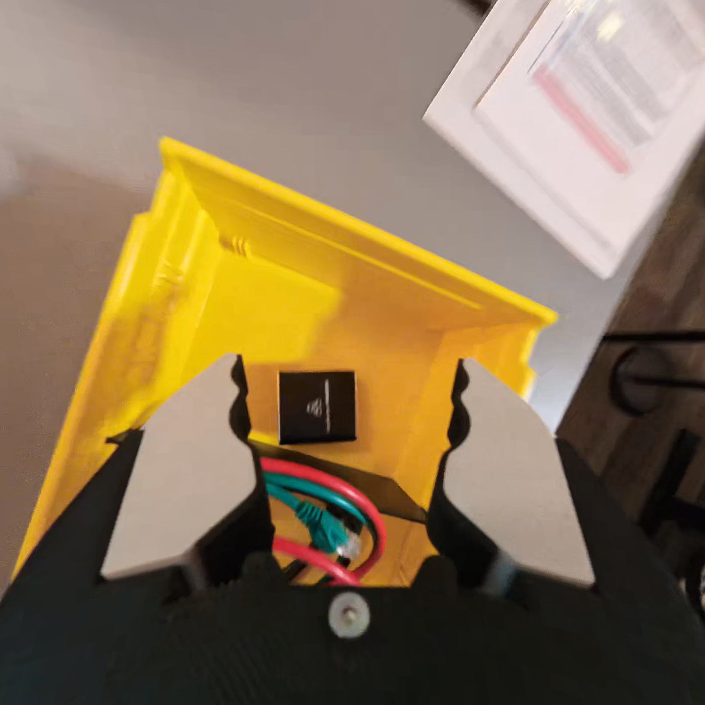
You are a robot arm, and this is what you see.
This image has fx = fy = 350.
Query: From the viewpoint of this shot, is the spot at pixel (479, 450) under 10 cm away?
Result: Yes.
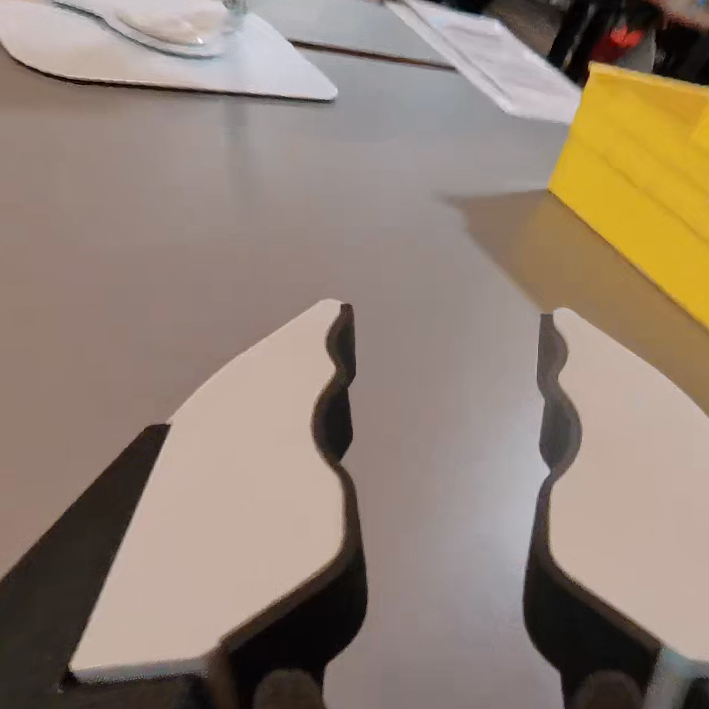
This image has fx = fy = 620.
Query: From the viewpoint of this shot, is the spot at pixel (473, 136) under 30 cm away?
Result: No.
